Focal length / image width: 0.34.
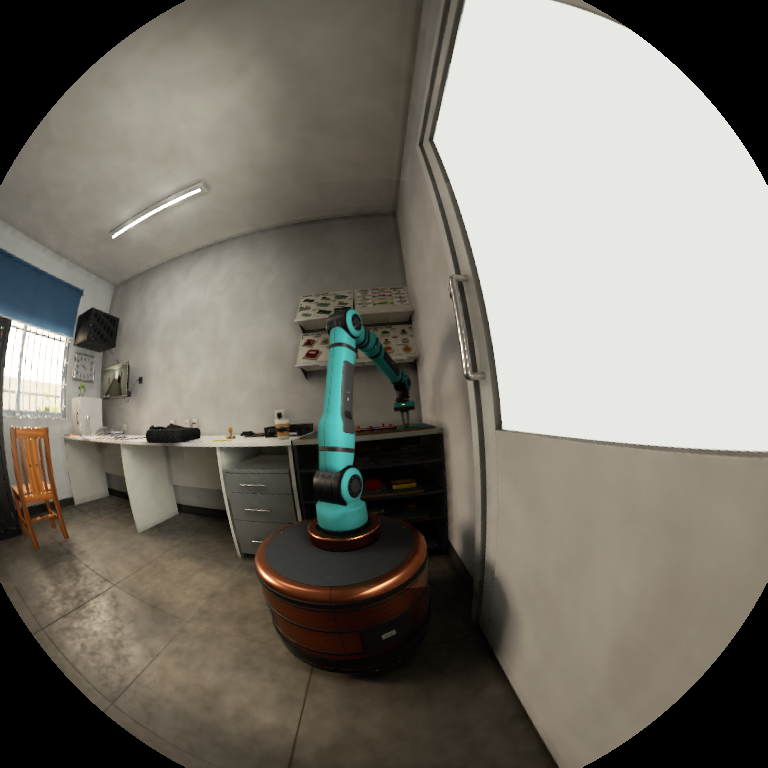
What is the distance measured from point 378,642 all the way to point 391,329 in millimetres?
1837

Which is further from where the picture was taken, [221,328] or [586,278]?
[221,328]

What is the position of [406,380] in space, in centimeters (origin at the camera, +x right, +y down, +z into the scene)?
(12.0, -1.9, 138.5)

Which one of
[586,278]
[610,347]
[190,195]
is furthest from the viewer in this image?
[190,195]

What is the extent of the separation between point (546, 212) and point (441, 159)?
70.0 centimetres

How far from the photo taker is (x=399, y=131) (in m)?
1.181

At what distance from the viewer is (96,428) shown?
156.9 centimetres

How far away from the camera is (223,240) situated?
6.712 ft

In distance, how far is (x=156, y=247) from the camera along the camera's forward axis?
1730 millimetres

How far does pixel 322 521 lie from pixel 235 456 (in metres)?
1.019

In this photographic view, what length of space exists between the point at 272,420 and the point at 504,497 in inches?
69.81

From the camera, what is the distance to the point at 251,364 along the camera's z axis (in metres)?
1.936

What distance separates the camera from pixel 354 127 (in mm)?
1122

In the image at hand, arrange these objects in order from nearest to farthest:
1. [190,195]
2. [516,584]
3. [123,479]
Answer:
[516,584] → [190,195] → [123,479]

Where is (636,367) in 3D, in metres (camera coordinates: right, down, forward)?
(0.323, -0.021, 0.221)

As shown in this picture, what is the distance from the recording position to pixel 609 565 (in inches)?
8.14

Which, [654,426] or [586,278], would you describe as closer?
[654,426]

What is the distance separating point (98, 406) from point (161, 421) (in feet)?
3.564

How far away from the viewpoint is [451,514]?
1235 mm

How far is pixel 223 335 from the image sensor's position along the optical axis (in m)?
1.951

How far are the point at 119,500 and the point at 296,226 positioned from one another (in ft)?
11.784

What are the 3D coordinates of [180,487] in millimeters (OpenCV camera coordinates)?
(-1920, 976, 1793)

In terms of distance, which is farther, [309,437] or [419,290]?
[419,290]
